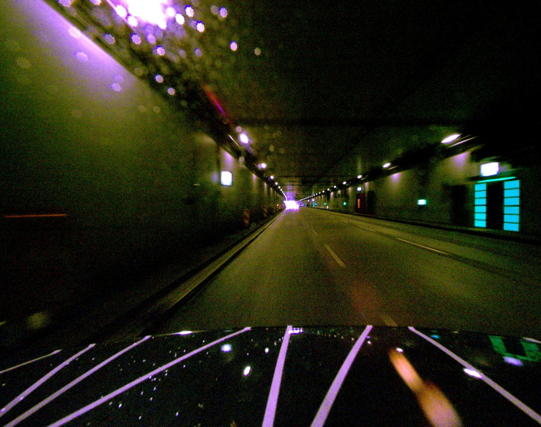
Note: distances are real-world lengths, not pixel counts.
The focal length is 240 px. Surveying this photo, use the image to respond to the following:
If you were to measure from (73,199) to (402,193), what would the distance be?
20.7 m

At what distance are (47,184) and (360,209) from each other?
30.3 m

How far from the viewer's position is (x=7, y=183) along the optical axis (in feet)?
9.82

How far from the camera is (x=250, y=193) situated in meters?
18.4

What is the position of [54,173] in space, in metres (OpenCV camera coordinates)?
(-2.97, -0.56, 3.53)

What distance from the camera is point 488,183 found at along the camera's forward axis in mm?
10235

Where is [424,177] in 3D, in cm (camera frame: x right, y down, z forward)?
(1080, -251, 1569)

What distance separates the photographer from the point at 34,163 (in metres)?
3.27

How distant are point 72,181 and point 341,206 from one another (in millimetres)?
43548

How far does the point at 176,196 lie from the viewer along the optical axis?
695 centimetres

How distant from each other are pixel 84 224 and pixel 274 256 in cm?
506

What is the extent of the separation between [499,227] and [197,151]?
44.8ft

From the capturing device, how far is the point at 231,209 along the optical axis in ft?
42.6

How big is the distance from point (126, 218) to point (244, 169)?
1167 cm

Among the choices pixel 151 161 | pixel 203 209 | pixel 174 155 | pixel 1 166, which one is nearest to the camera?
pixel 1 166

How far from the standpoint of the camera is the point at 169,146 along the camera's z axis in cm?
657

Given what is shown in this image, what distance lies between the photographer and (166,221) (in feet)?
21.0

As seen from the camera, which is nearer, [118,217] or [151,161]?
[118,217]

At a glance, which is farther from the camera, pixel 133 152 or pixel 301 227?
pixel 301 227

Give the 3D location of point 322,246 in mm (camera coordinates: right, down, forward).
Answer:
(2005, 1271, 8977)

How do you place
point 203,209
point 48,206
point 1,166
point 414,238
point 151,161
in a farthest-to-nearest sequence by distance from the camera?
point 414,238, point 203,209, point 151,161, point 48,206, point 1,166

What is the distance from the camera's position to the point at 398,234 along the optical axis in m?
10.8

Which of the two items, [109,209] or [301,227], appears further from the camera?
[301,227]
